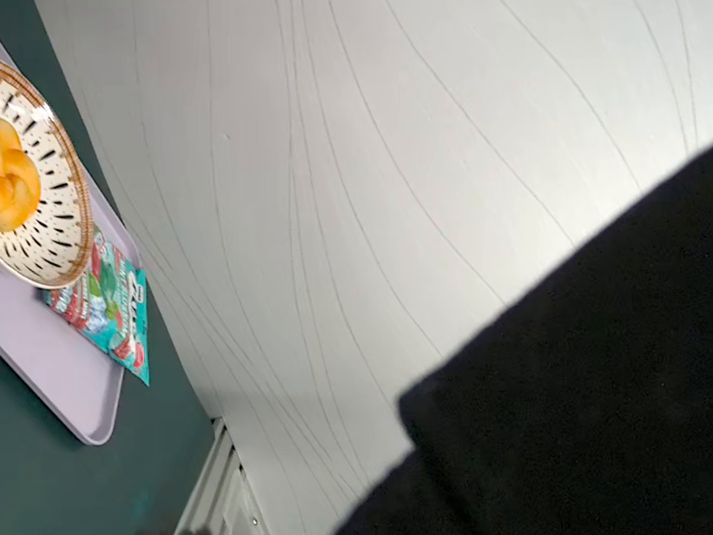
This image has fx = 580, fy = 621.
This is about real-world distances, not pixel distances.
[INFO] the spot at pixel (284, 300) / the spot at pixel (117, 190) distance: 26.4 centimeters
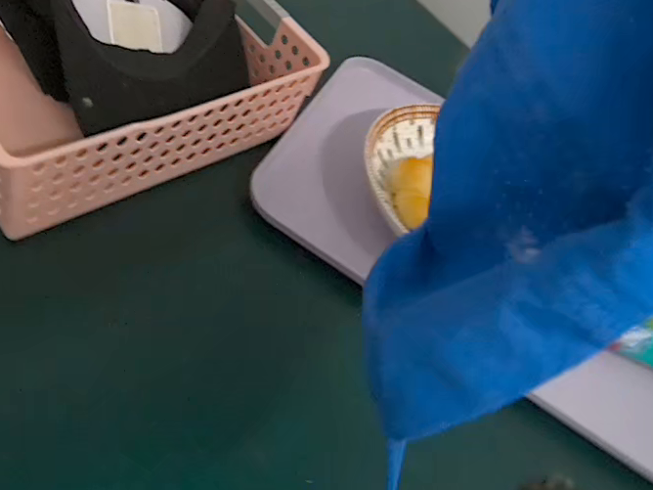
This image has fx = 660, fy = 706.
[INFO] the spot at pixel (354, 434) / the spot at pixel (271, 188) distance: 18.7 centimeters
